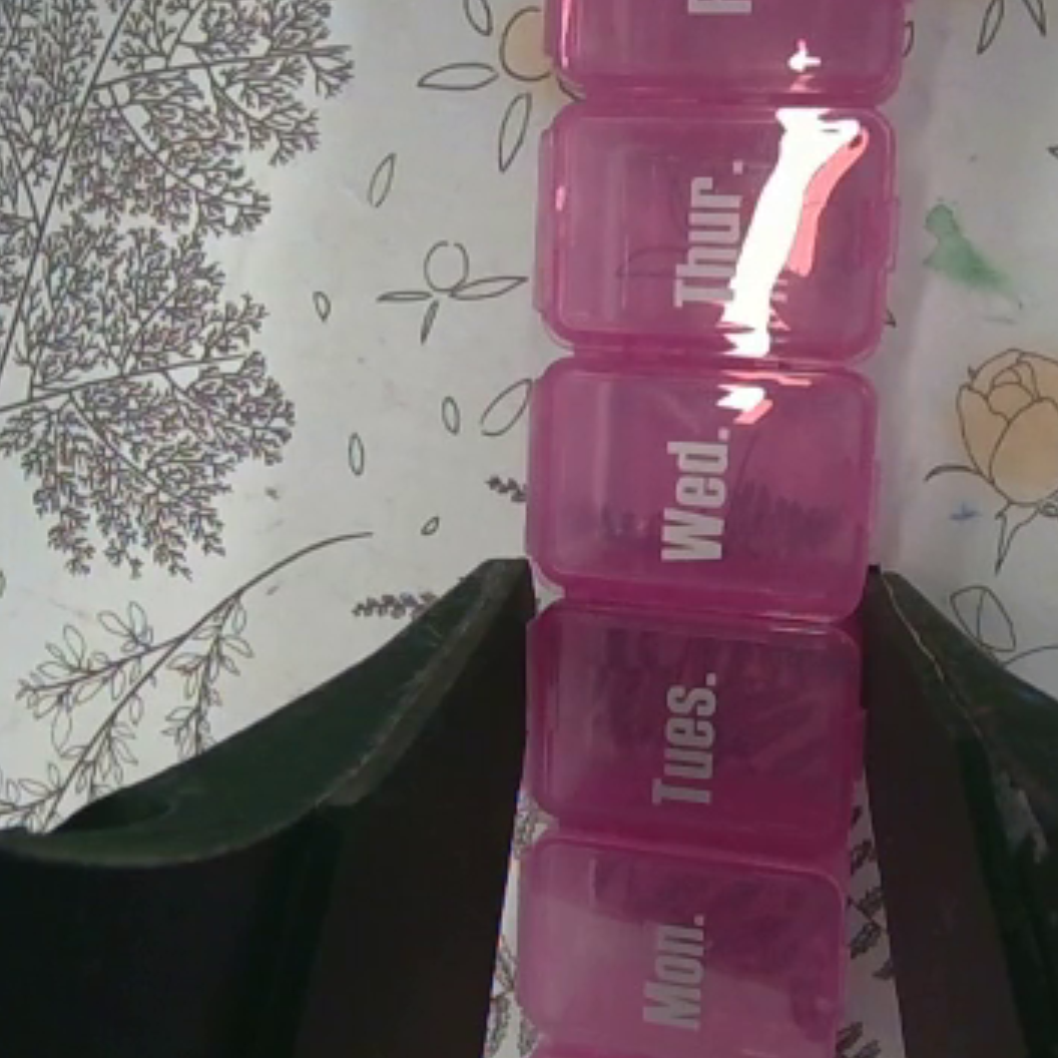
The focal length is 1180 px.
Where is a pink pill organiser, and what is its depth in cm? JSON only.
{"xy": [707, 232], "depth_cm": 12.8}
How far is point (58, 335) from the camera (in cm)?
17.3
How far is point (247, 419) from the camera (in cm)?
16.9
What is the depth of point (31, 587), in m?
0.179
